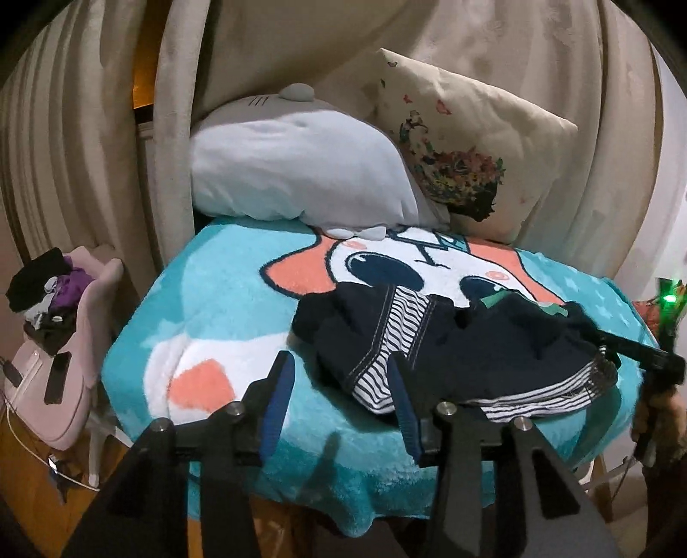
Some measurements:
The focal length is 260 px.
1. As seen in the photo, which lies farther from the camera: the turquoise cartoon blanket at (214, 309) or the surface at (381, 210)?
the surface at (381, 210)
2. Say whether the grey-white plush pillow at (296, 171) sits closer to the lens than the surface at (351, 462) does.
no
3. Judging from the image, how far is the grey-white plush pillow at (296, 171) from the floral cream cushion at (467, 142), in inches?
10.4 in
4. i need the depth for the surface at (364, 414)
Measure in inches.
7.4 in
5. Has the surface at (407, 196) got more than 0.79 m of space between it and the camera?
no
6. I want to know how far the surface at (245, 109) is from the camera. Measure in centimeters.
31.3 cm
